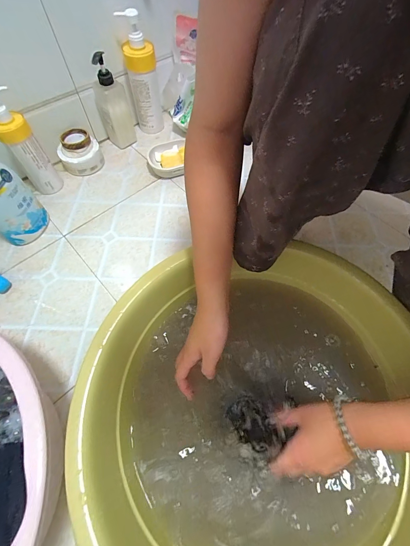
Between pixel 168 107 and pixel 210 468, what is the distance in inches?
37.44

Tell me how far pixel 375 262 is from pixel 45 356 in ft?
2.309

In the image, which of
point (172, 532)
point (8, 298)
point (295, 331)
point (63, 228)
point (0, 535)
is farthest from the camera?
point (63, 228)

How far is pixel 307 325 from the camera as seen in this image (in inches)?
17.23

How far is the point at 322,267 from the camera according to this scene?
0.422m

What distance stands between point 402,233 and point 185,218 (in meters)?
0.520

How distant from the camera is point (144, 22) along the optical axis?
762mm

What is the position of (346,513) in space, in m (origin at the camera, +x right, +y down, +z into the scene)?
(0.170, 0.286, 0.336)

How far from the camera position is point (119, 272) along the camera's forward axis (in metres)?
0.587

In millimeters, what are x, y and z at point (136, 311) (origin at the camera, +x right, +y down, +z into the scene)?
(-94, 51, 380)

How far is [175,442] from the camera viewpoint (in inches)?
15.03

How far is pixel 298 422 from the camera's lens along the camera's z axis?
362 mm

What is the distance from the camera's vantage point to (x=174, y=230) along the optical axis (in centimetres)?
63.6

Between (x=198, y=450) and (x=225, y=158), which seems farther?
(x=198, y=450)

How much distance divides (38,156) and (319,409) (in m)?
0.727

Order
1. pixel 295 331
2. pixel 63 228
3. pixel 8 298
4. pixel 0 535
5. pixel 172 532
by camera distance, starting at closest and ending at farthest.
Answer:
pixel 0 535 → pixel 172 532 → pixel 295 331 → pixel 8 298 → pixel 63 228

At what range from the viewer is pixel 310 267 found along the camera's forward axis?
0.432 metres

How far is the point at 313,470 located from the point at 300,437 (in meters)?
0.039

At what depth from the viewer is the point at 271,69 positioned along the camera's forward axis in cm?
17.4

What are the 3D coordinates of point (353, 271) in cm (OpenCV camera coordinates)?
(22.8, -0.4, 40.0)

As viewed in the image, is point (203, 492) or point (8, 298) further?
point (8, 298)

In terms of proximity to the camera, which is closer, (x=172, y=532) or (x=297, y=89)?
(x=297, y=89)

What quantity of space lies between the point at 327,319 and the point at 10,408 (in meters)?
0.453
